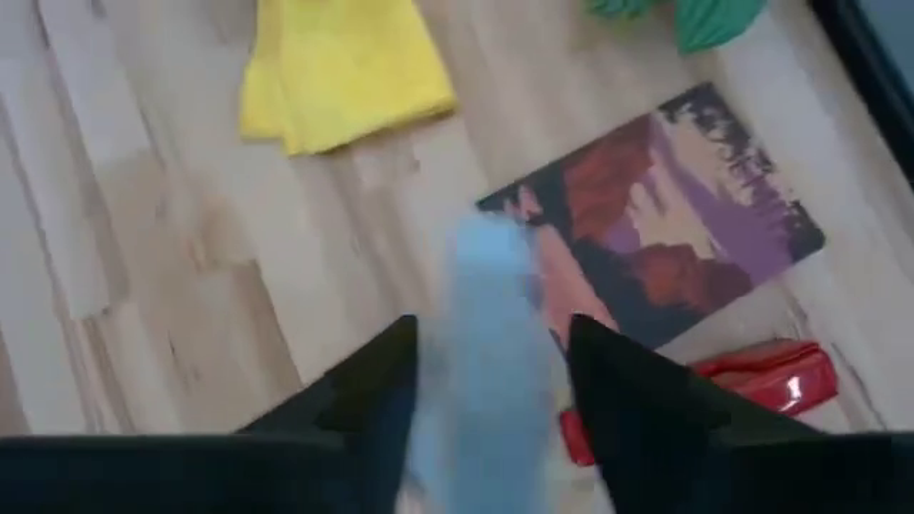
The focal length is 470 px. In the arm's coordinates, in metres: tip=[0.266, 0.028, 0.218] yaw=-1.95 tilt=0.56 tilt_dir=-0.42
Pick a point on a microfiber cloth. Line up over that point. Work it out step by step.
Microfiber cloth: pixel (344, 72)
Going straight down, the gripper lands at: (460, 347)
Gap right in the image ≈ -0.086 m
Gap up in the image ≈ 0.200 m
Image right, in the arm's axes = (cos(yaw), sin(yaw)) = (cos(-1.95), sin(-1.95)) = (-0.370, -0.929)
Image up, in the arm's axes = (-sin(yaw), cos(yaw)) = (0.929, -0.370)
Move = gap right × image right + gap up × image up = -0.086 × (-0.370, -0.929) + 0.200 × (0.929, -0.370) = (0.218, 0.006) m
New position = tip + move = (0.266, 0.028) + (0.218, 0.006) = (0.484, 0.034) m
Distance to move = √(0.218² + 0.006²) = 0.218 m
Already lined up (within 0.02 m)? 0.218 ≥ 0.02, so no
